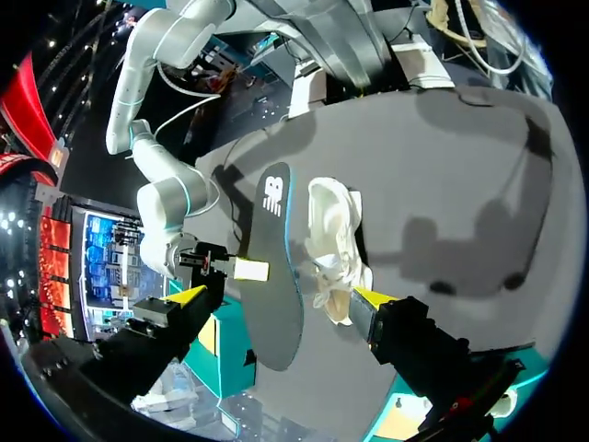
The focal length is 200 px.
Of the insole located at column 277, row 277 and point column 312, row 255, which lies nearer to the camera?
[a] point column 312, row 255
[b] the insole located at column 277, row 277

b

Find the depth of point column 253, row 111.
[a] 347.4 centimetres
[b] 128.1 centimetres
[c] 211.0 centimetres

c

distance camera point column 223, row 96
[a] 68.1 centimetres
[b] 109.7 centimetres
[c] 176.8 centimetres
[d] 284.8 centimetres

d

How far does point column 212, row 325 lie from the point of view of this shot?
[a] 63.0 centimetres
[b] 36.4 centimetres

a

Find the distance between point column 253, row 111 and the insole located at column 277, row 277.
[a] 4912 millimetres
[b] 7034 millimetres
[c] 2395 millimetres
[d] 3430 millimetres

c

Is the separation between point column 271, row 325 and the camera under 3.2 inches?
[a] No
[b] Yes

a

